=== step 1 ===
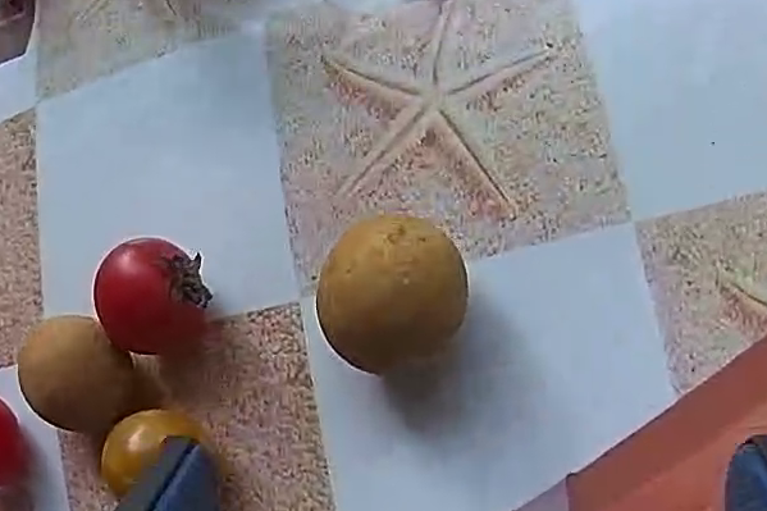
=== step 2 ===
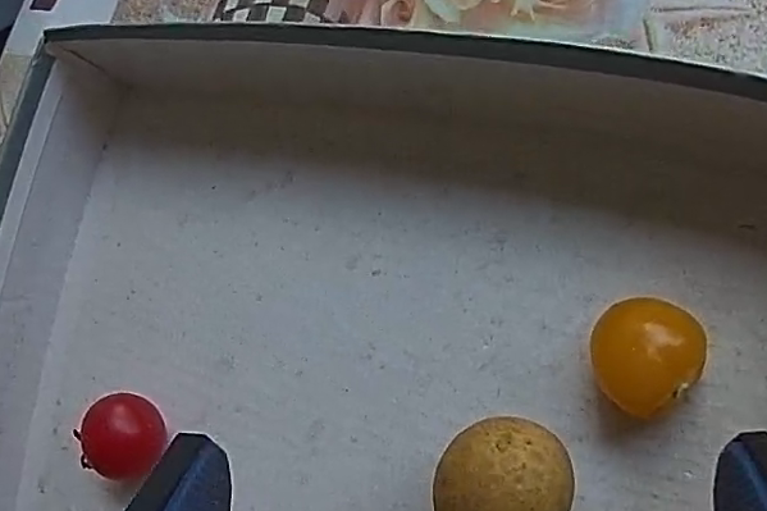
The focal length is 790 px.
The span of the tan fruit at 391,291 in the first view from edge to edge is 26 mm.
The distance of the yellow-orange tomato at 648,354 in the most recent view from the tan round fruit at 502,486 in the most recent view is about 34 mm.
